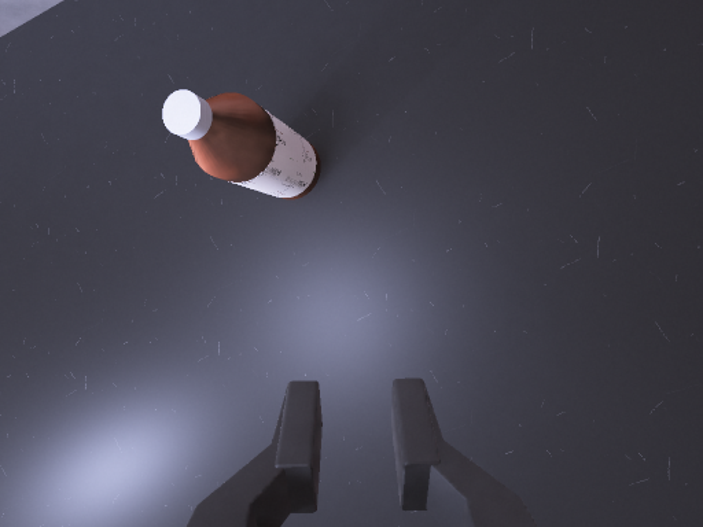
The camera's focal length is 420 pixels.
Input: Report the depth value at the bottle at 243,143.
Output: 0.312 m.
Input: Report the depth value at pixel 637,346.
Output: 0.371 m.
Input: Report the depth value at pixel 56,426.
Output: 0.549 m.
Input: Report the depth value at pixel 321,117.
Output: 0.446 m.
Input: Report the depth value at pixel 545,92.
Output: 0.388 m.
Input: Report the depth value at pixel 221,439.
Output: 0.484 m.
